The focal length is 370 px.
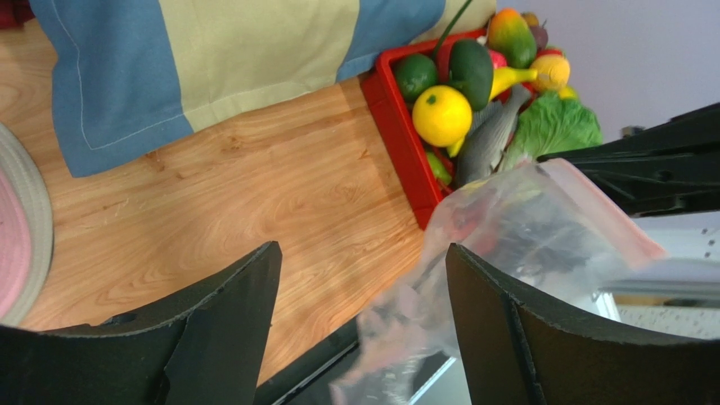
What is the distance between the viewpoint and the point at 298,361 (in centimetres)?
46.3

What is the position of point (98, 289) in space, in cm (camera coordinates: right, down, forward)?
(-26.0, 8.1, 35.2)

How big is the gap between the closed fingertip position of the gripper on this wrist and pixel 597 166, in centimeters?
22.1

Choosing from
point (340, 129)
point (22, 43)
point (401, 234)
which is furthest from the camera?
point (401, 234)

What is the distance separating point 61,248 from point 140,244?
6.5cm

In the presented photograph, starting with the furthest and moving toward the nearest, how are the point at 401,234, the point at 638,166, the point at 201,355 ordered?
the point at 401,234
the point at 638,166
the point at 201,355

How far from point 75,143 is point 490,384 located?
339 mm

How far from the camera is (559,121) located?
0.520m

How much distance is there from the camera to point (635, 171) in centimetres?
26.2

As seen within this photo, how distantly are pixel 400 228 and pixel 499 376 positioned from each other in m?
0.490

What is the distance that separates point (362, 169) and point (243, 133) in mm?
182

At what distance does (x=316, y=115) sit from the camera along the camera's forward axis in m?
0.520

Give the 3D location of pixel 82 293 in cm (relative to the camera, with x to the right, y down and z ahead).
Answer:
(-27.0, 8.3, 34.4)

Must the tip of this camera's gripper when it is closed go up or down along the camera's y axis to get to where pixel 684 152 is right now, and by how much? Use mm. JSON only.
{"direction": "up", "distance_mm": 56}

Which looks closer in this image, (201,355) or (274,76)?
(201,355)

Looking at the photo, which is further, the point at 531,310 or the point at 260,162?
the point at 260,162

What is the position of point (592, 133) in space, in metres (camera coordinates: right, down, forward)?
(0.326, -0.104, 0.519)

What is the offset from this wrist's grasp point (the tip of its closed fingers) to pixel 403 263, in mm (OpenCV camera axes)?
(60, 71, 427)

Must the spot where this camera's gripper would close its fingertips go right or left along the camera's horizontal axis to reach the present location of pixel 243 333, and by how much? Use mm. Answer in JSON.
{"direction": "left", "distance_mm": 34}

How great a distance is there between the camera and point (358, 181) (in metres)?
0.548

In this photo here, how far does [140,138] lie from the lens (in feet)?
1.037

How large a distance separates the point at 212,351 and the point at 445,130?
0.441 meters

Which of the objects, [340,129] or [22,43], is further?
[340,129]

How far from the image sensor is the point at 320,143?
1.702ft

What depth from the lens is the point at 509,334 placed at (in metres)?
0.086

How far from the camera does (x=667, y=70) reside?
0.644 meters
